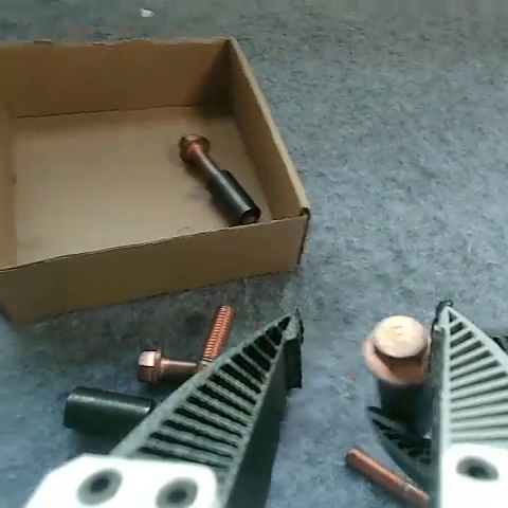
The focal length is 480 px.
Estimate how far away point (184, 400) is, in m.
0.087
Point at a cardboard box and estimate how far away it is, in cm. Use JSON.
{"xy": [100, 219], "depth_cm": 26.8}
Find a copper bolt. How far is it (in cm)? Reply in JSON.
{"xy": [156, 369], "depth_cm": 21.4}
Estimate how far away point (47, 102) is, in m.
0.298
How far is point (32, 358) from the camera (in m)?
0.221
